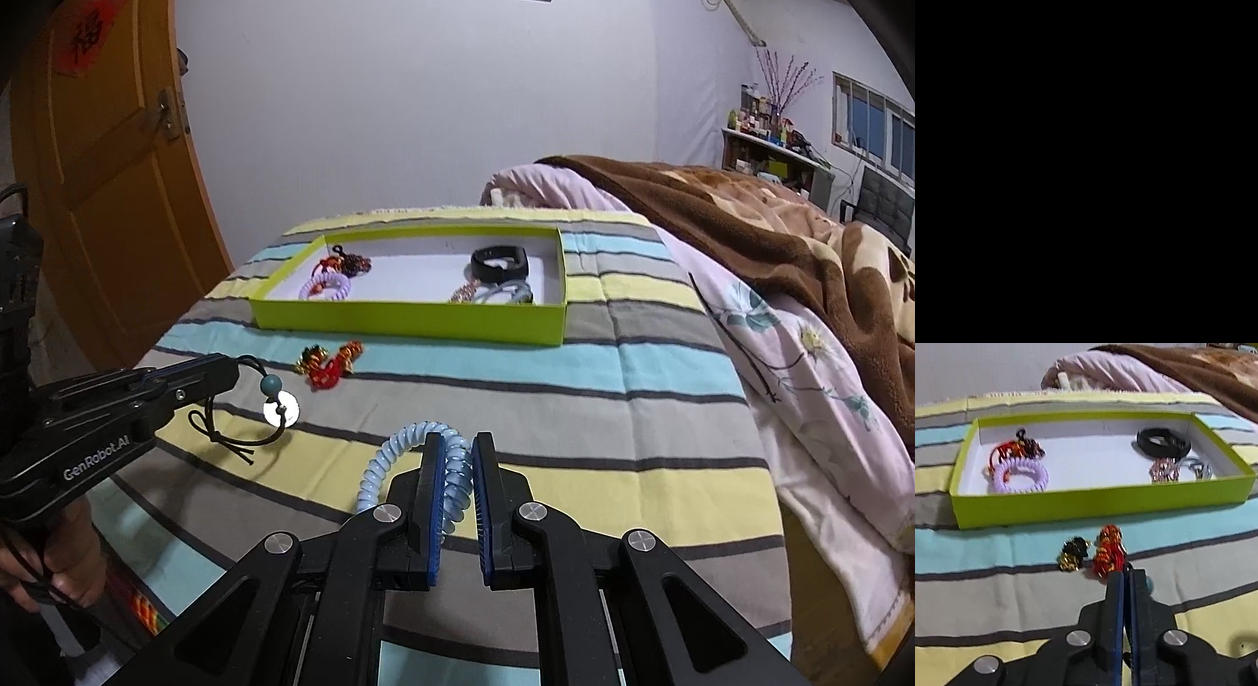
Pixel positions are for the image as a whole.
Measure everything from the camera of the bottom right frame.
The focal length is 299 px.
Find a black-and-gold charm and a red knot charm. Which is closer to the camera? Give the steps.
Black-and-gold charm: pixel (1073, 554), depth: about 20.8 cm
Red knot charm: pixel (1013, 449), depth: about 27.7 cm
Compare the depths: 20.8 < 27.7
Closer: black-and-gold charm
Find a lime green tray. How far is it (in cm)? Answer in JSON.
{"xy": [1100, 502], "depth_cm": 24.0}
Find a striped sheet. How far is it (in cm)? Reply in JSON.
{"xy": [936, 556], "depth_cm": 19.2}
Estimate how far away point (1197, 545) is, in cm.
24.0
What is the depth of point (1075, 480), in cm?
28.7
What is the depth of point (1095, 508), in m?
0.242
